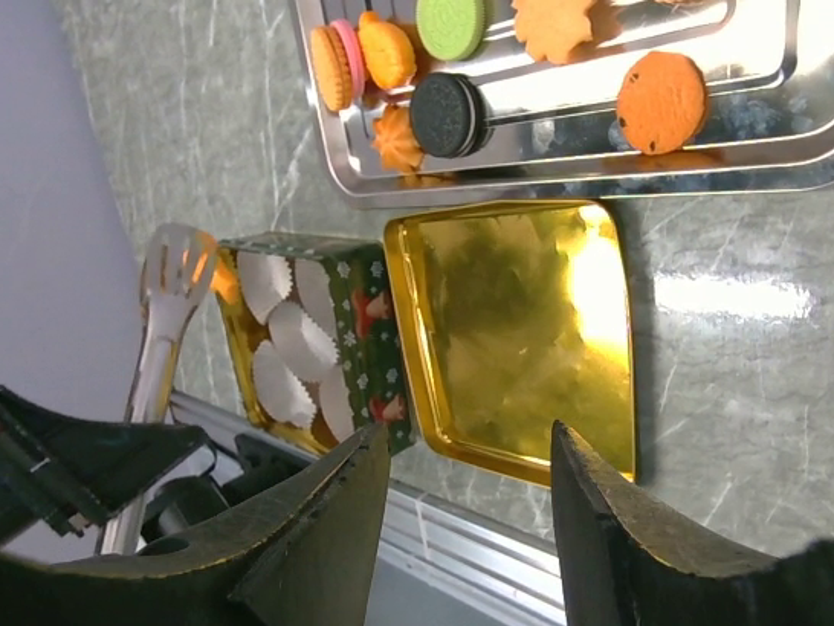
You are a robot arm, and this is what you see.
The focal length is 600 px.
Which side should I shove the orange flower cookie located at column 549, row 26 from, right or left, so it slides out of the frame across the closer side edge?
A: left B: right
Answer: A
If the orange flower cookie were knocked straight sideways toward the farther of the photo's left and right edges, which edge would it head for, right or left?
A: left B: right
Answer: A
